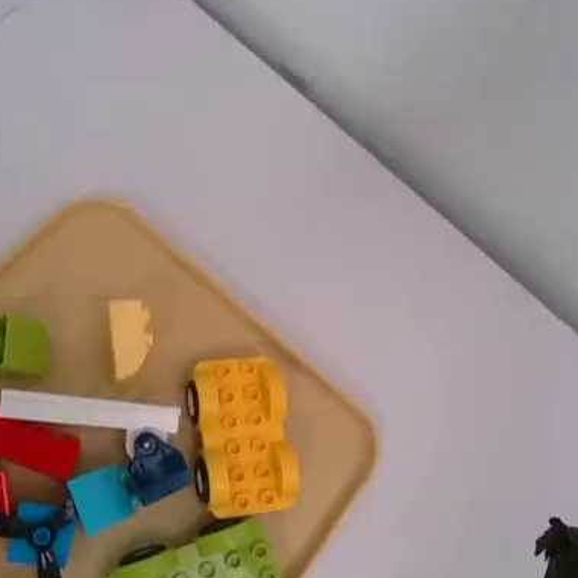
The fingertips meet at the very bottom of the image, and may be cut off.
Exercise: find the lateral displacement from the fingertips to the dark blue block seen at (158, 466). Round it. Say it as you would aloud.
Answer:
Left two inches.
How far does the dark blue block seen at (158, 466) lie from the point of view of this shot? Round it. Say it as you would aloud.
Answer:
Thirteen inches.
